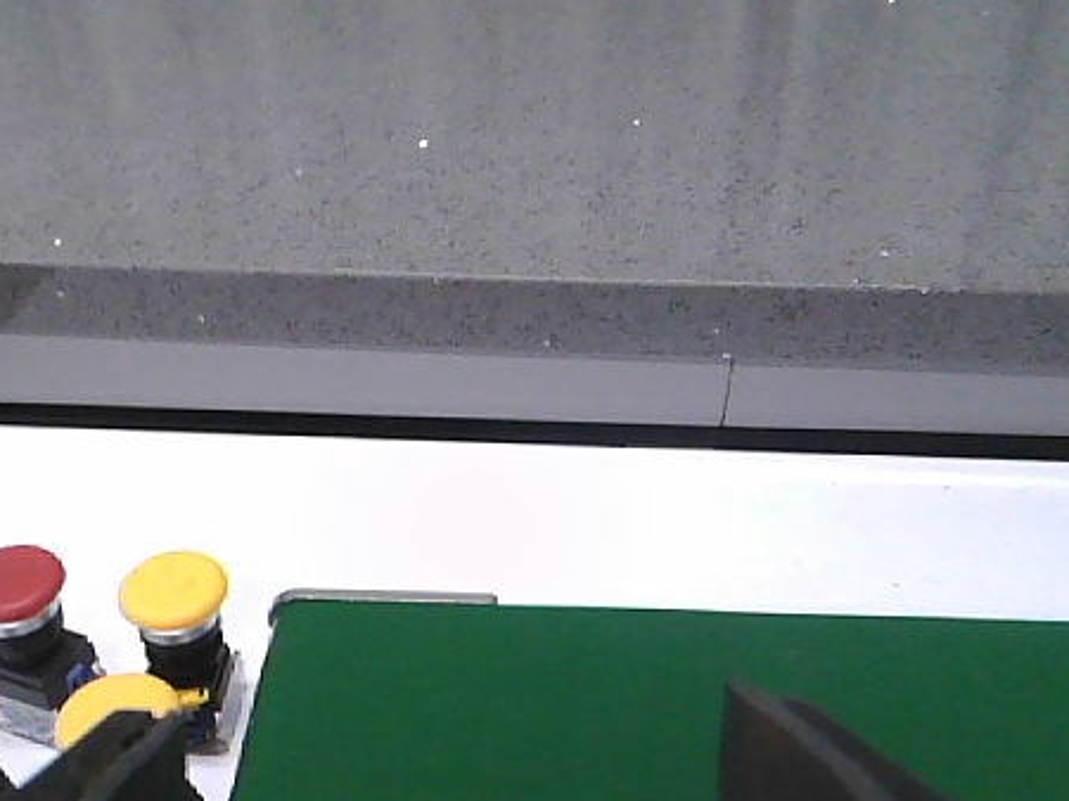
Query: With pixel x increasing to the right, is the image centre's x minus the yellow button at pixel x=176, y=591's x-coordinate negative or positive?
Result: Positive
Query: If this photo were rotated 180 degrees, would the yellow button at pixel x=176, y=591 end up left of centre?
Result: No
